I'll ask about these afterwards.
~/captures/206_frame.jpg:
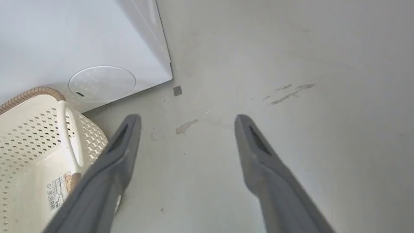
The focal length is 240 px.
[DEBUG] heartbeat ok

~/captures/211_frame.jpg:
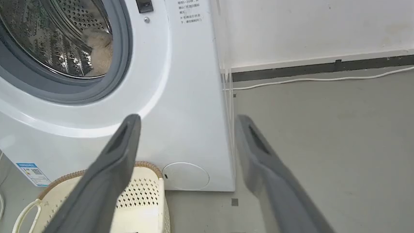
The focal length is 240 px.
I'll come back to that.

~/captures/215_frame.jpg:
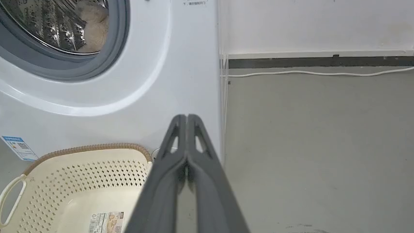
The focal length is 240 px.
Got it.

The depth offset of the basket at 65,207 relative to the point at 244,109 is -0.248 metres.
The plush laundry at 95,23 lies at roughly 0.539 metres from the camera.
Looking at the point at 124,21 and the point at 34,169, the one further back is the point at 34,169.
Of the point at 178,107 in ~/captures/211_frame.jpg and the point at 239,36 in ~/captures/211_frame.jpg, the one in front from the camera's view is the point at 178,107 in ~/captures/211_frame.jpg.
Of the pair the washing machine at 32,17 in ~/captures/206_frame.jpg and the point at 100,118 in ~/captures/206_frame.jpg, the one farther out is the point at 100,118 in ~/captures/206_frame.jpg.
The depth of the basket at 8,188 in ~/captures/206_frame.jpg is 0.446 metres.
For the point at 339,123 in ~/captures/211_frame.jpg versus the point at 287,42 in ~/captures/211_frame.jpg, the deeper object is the point at 287,42 in ~/captures/211_frame.jpg.
